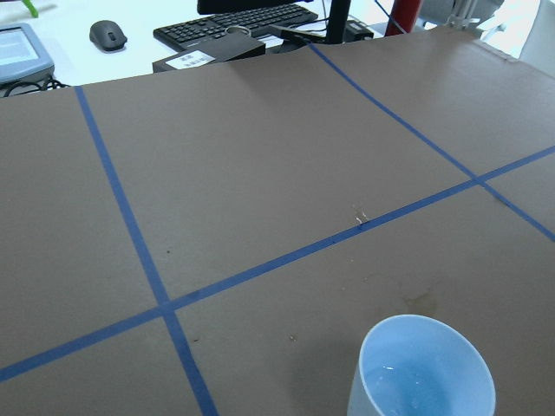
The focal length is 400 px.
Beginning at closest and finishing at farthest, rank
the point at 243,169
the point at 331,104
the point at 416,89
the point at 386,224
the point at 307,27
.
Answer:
the point at 386,224 < the point at 243,169 < the point at 331,104 < the point at 416,89 < the point at 307,27

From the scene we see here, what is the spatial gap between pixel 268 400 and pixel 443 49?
2.537ft

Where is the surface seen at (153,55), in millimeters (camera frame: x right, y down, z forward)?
(-274, -332, 880)

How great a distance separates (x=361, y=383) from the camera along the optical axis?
0.221 meters

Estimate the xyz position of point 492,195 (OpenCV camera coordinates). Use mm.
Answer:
(263, -14, 488)

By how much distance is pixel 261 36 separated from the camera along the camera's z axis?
3.253ft

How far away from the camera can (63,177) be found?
437 mm

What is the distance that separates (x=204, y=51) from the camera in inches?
30.29

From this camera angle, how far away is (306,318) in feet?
1.117

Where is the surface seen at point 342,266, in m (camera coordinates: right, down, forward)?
(0.063, 0.058, 0.385)

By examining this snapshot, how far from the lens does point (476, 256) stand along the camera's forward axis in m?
0.412

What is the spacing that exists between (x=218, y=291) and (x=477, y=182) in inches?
13.98

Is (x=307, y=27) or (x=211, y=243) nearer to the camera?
(x=211, y=243)

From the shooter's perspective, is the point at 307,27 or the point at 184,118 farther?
the point at 307,27

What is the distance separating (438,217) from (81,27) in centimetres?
93.1

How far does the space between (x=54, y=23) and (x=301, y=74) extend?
0.671 metres

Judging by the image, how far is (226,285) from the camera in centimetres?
35.6

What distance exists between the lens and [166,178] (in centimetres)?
45.1

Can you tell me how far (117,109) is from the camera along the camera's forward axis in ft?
1.770

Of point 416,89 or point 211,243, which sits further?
point 416,89

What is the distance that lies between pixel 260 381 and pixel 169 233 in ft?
0.555

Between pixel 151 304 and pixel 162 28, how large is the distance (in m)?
0.813

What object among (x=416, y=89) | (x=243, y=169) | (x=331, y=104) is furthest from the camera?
(x=416, y=89)
